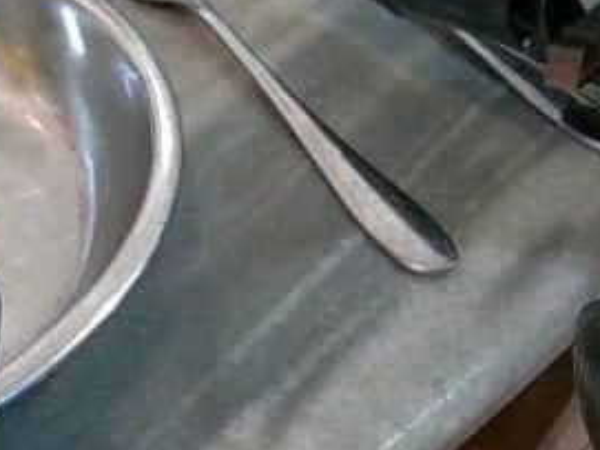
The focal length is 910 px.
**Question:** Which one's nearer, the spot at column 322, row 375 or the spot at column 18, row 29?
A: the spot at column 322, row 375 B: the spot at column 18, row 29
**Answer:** A: the spot at column 322, row 375

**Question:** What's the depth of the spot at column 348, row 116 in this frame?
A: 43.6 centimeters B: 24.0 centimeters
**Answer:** B: 24.0 centimeters

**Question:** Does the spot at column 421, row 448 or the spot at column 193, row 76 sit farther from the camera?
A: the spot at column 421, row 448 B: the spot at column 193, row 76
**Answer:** B: the spot at column 193, row 76

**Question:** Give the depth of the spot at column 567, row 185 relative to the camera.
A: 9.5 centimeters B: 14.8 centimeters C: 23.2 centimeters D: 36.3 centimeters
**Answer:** C: 23.2 centimeters

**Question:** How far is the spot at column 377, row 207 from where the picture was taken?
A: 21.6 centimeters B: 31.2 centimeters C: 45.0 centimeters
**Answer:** A: 21.6 centimeters

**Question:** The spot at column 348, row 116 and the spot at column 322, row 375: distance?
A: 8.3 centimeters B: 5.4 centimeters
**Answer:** A: 8.3 centimeters

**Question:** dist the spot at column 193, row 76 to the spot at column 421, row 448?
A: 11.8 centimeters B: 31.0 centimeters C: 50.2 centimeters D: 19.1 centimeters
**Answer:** A: 11.8 centimeters

